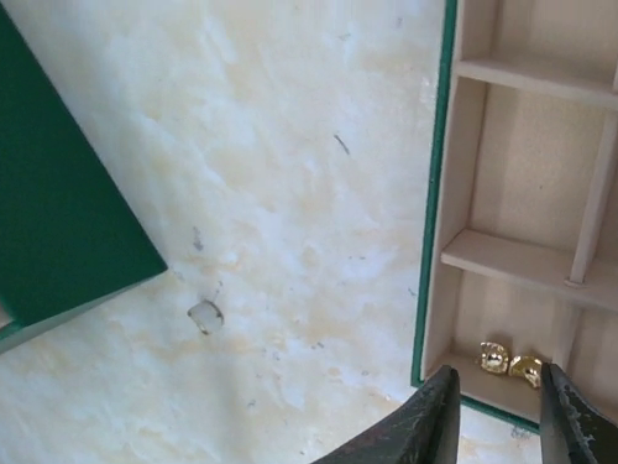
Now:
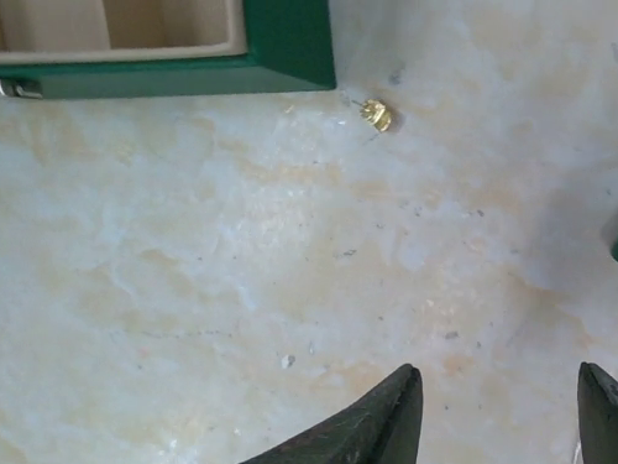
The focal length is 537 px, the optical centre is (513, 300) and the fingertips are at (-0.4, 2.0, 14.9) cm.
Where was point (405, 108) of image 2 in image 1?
[219, 267]
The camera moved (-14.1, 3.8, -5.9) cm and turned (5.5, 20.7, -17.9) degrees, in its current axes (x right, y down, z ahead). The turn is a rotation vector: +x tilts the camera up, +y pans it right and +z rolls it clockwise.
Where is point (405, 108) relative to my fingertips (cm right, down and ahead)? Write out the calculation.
Match in image 1: (219, 267)
Lens distortion: small
Without the rotation = (219, 267) rotated by (-5.5, -20.7, 17.9) degrees = (-75, 162)
Parallax in x = -75 - 405 = -480 px
Pixels from centre = -75 - 513 = -588 px
Depth = (focal length × move right - pixels from centre × move ahead) / parallax = (537 × (-14.1) - (-588) × (-5.9)) / (-480) = (-7571.7 - 3469.2) / (-480) = -11040.9 / (-480) = 23.0 cm
Right of the camera = (x - centre x) × depth / focal length = (405 - 513) × 23.0 / 537 = -4.6 cm
Down from the camera = (y - centre y) × depth / focal length = (108 - 300) × 23.0 / 537 = -8.2 cm
Offset = (right, down, depth) - fingertips = (-4.6, -8.2, 23.0) - (-0.4, 2.0, 14.9) = (-4.2, -10.2, 8.1) cm
Would the fingertips close on that exact spot? no
